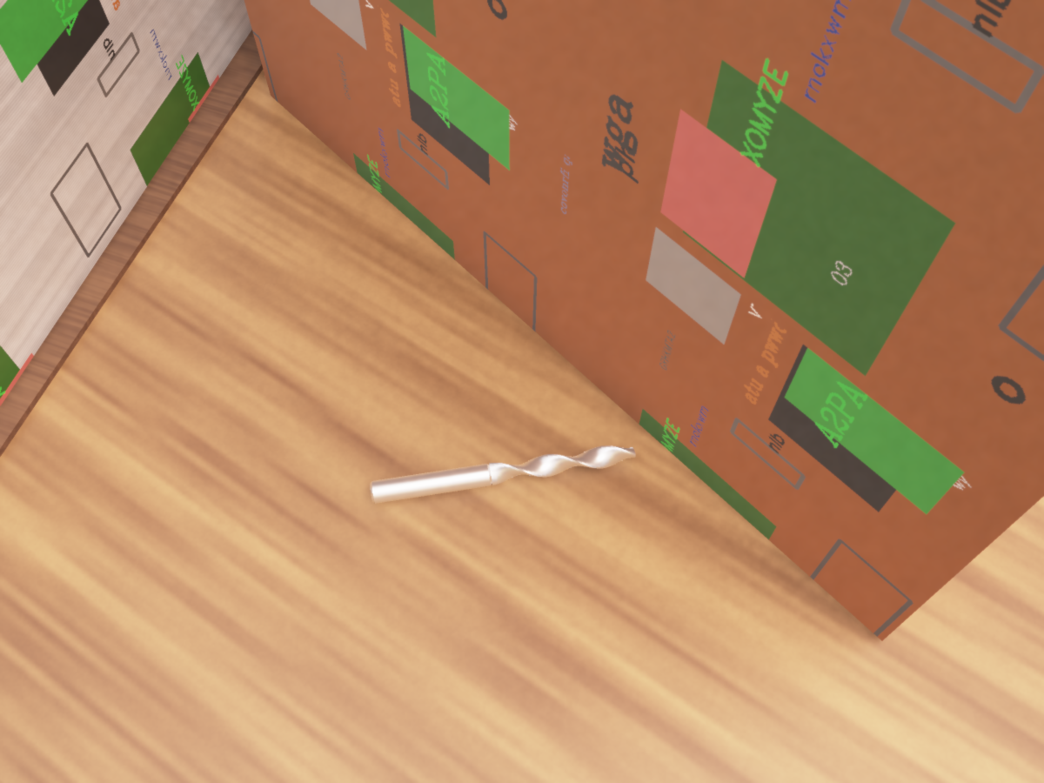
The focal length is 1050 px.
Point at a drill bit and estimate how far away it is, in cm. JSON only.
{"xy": [491, 473], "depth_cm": 22.9}
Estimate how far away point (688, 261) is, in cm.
18.0
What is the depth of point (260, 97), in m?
0.287
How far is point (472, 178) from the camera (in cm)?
22.4
